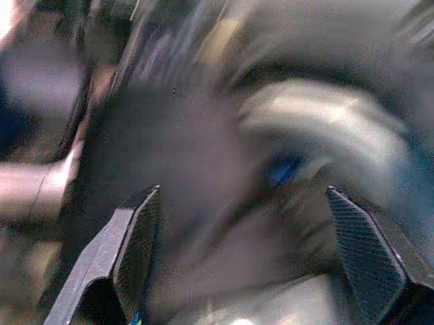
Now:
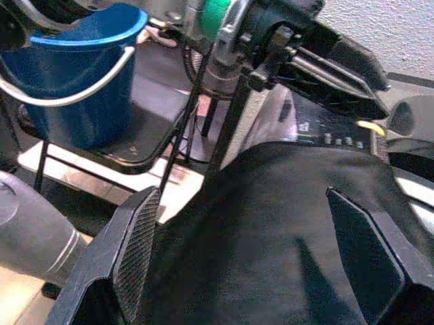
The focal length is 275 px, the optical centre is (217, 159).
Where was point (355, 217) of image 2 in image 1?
on the gripper
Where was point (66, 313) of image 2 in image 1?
on the gripper
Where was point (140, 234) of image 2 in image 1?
on the gripper
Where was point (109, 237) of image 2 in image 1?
on the gripper
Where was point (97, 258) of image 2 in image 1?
on the gripper
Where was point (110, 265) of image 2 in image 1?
on the gripper
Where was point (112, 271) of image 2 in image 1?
on the gripper
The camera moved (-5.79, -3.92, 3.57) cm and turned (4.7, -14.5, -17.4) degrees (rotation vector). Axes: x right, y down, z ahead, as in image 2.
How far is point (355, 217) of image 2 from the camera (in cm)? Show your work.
In image 1: it moves with the camera, so can't triangulate
Estimated depth ≈ 9.0 cm
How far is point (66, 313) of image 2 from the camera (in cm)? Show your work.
In image 1: it moves with the camera, so can't triangulate
Estimated depth ≈ 6.1 cm
